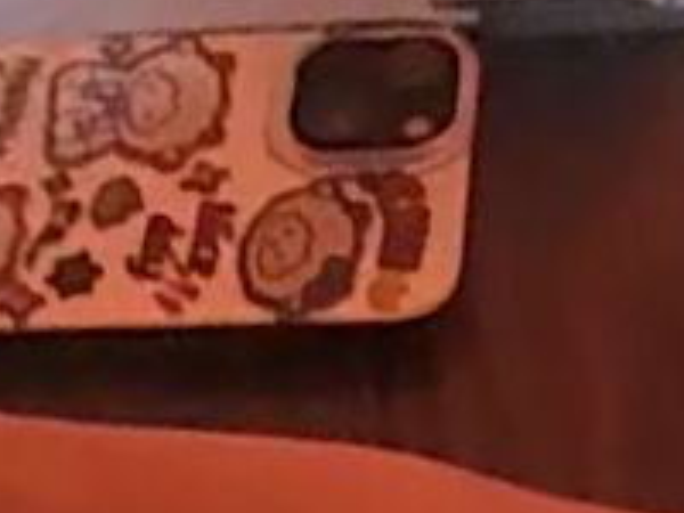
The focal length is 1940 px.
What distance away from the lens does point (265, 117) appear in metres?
0.35

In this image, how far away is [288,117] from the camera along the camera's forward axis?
0.35 metres

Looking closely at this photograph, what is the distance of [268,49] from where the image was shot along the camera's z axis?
360mm

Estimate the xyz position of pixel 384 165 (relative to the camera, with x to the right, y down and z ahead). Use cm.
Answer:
(0.7, -1.5, 33.4)

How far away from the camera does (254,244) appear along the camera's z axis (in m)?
0.33

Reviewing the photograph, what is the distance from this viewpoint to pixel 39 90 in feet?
1.19

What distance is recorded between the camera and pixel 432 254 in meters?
0.32

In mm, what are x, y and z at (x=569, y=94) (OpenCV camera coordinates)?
(41, -29, 346)

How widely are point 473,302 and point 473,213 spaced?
0.02 metres

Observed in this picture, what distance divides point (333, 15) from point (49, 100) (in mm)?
54

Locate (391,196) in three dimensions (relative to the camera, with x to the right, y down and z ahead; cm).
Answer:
(0.9, -1.0, 32.9)

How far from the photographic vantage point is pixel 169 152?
0.35 m

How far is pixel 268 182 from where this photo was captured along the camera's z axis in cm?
33.8

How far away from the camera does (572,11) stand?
1.162 ft
